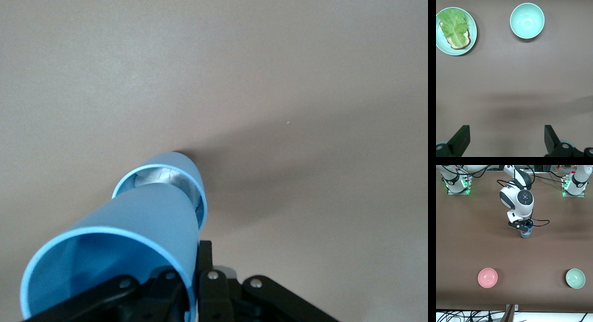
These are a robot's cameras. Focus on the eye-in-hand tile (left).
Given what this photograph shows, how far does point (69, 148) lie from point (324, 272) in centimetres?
37.1

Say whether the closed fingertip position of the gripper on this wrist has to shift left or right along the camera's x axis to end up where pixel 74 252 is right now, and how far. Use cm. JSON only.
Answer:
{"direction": "left", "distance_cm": 6.9}

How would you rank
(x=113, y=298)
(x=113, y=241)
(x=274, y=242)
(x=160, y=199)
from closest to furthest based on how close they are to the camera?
(x=113, y=298)
(x=160, y=199)
(x=113, y=241)
(x=274, y=242)

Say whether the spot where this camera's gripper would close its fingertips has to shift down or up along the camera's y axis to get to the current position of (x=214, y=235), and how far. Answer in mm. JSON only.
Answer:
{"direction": "down", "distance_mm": 36}

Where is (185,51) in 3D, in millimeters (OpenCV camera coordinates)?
(-33, -120, 281)

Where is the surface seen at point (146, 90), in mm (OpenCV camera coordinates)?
(-78, -80, 289)

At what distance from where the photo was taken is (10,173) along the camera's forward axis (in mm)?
305

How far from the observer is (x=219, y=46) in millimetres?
281

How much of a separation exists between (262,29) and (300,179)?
18.0cm

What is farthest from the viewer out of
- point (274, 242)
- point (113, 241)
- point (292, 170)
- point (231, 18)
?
point (274, 242)

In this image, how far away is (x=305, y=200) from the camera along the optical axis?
0.332 meters

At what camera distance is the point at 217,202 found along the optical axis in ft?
1.071

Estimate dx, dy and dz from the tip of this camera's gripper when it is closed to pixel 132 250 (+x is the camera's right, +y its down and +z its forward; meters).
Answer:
(-0.048, 0.003, 0.020)

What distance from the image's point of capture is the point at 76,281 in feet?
0.469

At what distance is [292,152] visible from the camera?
1.034 feet

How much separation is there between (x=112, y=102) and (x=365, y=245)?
375 millimetres

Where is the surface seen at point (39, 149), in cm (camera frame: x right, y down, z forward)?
(-20.5, -1.5, 29.9)

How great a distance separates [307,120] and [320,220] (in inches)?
5.27

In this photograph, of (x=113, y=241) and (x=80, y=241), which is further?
(x=113, y=241)

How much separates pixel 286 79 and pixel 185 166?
0.157 m

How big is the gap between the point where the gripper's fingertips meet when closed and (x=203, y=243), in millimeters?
18

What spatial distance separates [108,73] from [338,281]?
15.96 inches

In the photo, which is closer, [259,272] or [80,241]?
[80,241]

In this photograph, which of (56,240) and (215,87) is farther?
(215,87)

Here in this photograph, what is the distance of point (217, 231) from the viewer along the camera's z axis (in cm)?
33.7

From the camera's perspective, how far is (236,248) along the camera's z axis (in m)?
0.345

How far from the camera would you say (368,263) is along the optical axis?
1.186 feet
